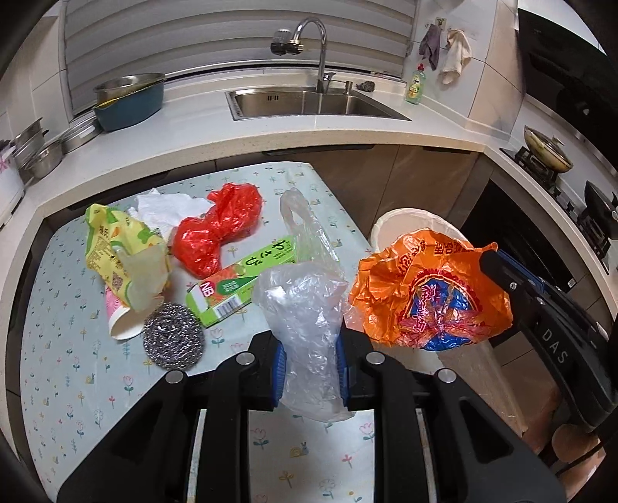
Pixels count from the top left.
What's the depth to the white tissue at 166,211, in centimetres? 33.7 centimeters
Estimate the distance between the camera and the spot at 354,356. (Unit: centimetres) 8.1 centimeters
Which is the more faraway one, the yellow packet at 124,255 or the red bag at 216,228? the red bag
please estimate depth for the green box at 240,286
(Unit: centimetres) 26.3 centimeters
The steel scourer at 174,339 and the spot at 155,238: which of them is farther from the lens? the spot at 155,238
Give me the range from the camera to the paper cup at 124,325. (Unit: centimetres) 21.5 centimeters
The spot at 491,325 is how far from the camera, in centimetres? 12.9 centimeters
